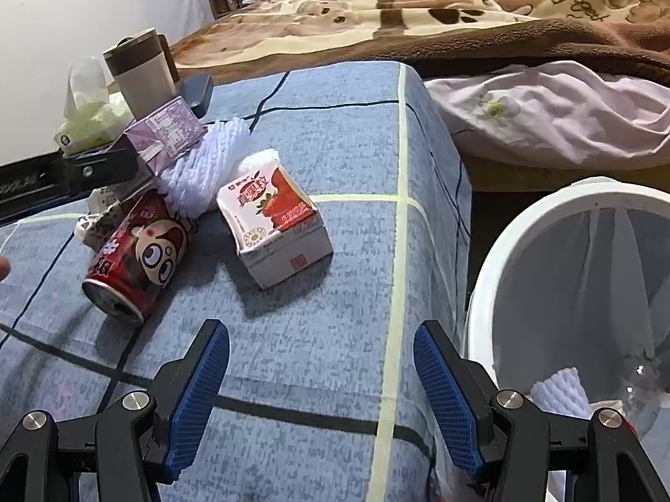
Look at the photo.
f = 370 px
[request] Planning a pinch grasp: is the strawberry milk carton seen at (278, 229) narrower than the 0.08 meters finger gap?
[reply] Yes
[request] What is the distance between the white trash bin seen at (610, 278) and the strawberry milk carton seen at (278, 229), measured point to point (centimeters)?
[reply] Around 26 centimeters
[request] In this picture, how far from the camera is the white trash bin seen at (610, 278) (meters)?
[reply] Around 0.22 meters
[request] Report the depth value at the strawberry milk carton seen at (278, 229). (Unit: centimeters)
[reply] Around 20 centimeters
